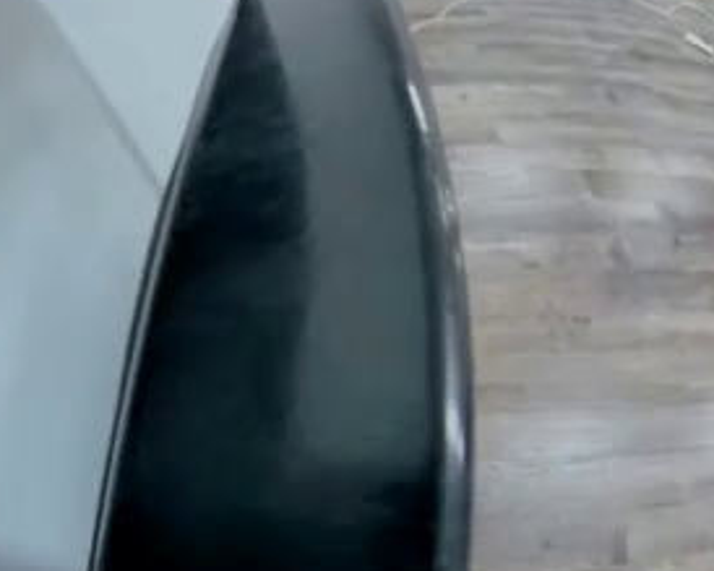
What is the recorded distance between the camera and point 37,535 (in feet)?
0.437

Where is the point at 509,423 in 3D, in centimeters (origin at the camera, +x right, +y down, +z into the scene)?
(27.4, 22.2, 68.4)

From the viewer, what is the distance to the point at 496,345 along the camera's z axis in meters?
0.757

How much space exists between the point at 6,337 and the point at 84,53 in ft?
0.701

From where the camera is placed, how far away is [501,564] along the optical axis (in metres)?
0.565

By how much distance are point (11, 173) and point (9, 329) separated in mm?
84

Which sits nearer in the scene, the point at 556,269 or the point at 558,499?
the point at 558,499

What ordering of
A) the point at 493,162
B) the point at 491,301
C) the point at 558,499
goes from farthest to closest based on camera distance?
the point at 493,162 → the point at 491,301 → the point at 558,499

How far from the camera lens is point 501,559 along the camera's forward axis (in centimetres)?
56.9

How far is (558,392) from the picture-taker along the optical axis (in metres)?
0.712

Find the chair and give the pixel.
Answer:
(274, 462)

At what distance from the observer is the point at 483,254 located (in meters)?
0.858

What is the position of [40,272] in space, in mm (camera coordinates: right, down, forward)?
(-164, -17, 168)

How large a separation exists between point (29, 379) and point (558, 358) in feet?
2.641

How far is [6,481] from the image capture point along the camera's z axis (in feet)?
0.399

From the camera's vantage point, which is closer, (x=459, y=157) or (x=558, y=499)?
(x=558, y=499)

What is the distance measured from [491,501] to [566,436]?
0.178 meters

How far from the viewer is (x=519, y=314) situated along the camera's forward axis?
2.585 feet
